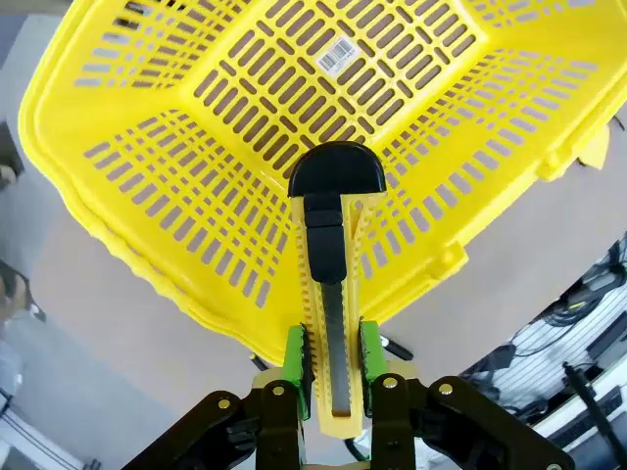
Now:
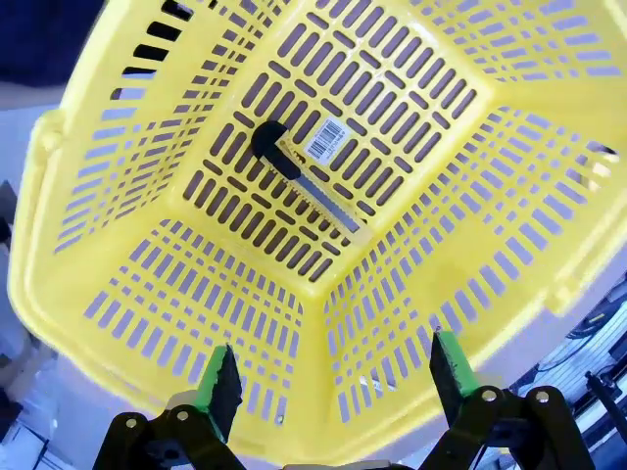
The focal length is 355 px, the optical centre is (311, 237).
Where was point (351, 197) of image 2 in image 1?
[353, 112]
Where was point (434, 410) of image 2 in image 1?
[428, 278]
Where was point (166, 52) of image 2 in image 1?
out of view
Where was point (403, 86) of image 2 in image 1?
[410, 21]
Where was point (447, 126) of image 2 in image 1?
[447, 62]
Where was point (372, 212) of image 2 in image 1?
[371, 131]
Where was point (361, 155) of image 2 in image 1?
[367, 74]
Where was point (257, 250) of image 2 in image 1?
[256, 154]
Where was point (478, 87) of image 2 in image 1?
[477, 33]
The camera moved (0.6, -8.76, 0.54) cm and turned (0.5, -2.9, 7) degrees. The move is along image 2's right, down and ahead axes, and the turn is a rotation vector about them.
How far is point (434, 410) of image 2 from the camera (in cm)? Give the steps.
In image 1: (428, 278)
Lens distortion: too large to triangulate
Depth by eye ≈ 18.6 cm
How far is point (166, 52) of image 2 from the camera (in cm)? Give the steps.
In image 1: out of view, so can't triangulate
Depth by eye ≈ 15.3 cm
